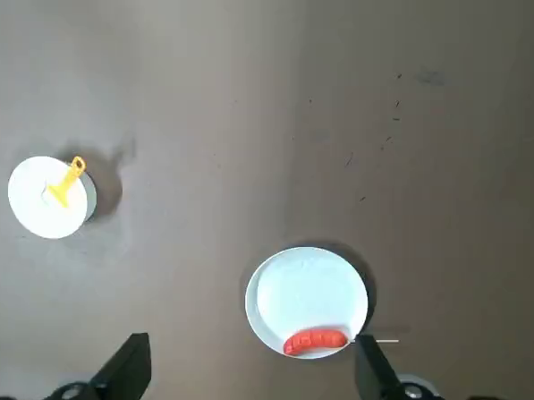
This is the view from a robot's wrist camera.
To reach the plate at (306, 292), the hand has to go right.
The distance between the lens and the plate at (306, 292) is 53.1 centimetres.
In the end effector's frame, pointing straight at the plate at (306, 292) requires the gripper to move down.
